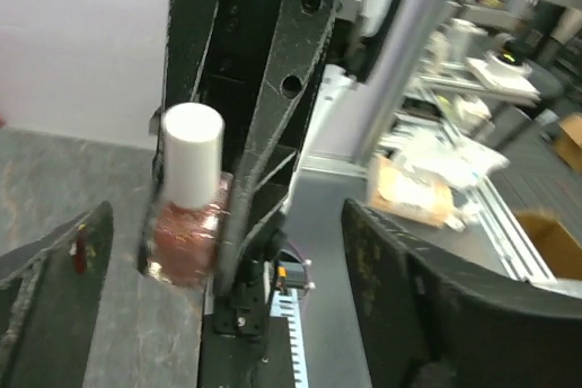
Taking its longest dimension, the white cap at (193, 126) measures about 3 cm.
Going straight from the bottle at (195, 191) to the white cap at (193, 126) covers 2 cm.
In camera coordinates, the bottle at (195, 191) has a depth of 13 cm.
